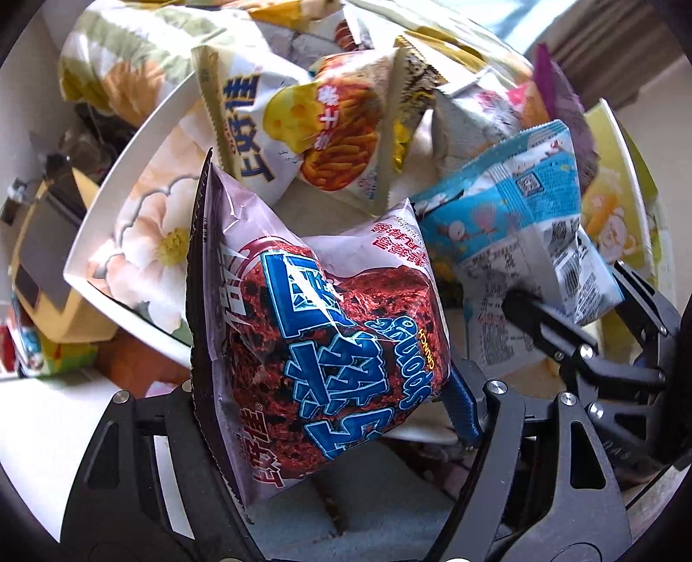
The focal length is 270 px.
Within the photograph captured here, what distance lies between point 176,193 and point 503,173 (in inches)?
8.66

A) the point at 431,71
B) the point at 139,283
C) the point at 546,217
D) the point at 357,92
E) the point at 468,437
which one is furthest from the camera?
the point at 431,71

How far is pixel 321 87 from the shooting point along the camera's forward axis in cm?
10.7

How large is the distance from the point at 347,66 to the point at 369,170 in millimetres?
64

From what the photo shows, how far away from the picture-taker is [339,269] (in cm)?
8.8

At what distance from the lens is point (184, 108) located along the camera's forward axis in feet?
0.546

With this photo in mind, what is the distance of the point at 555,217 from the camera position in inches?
3.65

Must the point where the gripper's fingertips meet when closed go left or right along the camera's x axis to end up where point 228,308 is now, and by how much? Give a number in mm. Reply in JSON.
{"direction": "left", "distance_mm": 32}

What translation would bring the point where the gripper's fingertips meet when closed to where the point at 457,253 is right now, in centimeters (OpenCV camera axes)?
(5.8, -4.1, 0.0)

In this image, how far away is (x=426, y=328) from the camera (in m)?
0.079

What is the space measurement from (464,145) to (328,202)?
11.5 centimetres

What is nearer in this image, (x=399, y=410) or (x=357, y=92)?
(x=399, y=410)

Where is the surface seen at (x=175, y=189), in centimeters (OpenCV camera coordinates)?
(-13.5, -6.0, 17.4)

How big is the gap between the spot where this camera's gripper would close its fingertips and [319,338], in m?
0.067

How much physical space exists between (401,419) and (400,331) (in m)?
0.030

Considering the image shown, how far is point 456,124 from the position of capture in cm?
16.0

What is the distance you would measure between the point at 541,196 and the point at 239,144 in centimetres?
15.2

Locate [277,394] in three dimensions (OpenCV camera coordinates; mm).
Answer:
(-18, 34, 64)

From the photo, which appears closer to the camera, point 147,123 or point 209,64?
point 209,64

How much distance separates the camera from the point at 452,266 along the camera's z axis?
0.137 metres

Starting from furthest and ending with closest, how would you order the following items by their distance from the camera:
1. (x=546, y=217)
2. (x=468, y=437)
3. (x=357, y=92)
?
(x=357, y=92), (x=546, y=217), (x=468, y=437)

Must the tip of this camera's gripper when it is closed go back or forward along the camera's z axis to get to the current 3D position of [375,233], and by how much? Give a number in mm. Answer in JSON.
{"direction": "back", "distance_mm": 33}

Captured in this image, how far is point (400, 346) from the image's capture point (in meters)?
0.072

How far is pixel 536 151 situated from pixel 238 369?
0.152 metres

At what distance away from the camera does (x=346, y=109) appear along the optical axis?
11.7cm

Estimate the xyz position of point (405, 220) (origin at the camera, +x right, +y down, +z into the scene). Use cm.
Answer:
(2.4, -1.8, 10.5)

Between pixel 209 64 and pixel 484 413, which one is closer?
pixel 484 413
